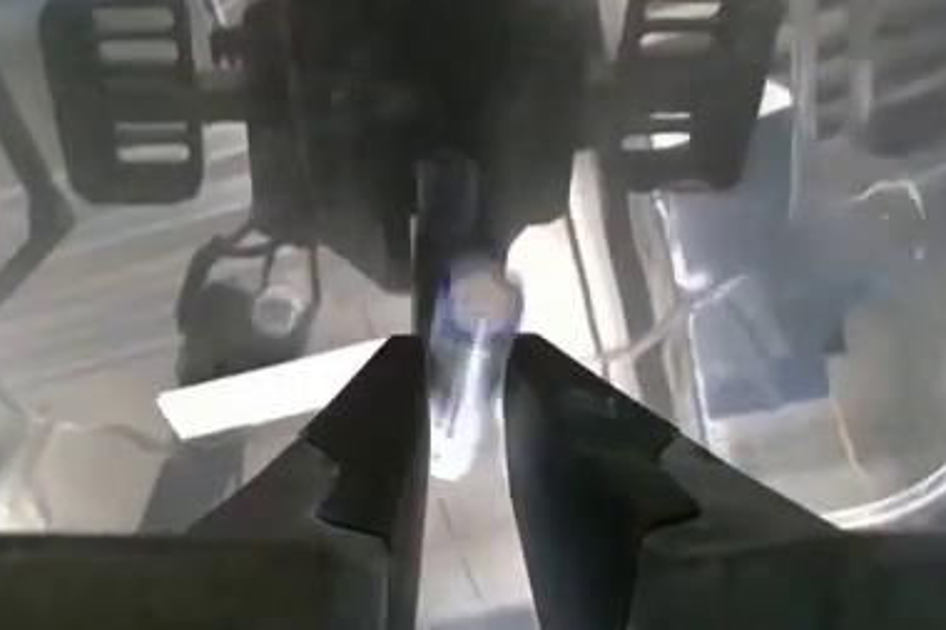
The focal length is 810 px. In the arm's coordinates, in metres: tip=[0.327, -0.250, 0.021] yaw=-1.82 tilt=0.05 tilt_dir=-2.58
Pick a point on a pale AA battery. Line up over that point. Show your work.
Pale AA battery: at (464, 359)
Where the gripper would land: (455, 347)
Error right in the image ≈ 0.002 m
Error up in the image ≈ -0.003 m
Image right, in the arm's axes = (cos(yaw), sin(yaw)) = (cos(-1.82), sin(-1.82)) = (-0.247, -0.969)
Image up, in the arm's axes = (-sin(yaw), cos(yaw)) = (0.969, -0.247)
Move = error right × image right + error up × image up = 0.002 × (-0.247, -0.969) + (-0.003) × (0.969, -0.247) = (-0.003, -0.001) m
Target = tip + move = (0.327, -0.250) + (-0.003, -0.001) = (0.324, -0.251) m
Length of the move = √((-0.003)² + (-0.001)²) = 0.003 m
Lined up before moving (within 0.02 m)? 0.003 < 0.02, so yes
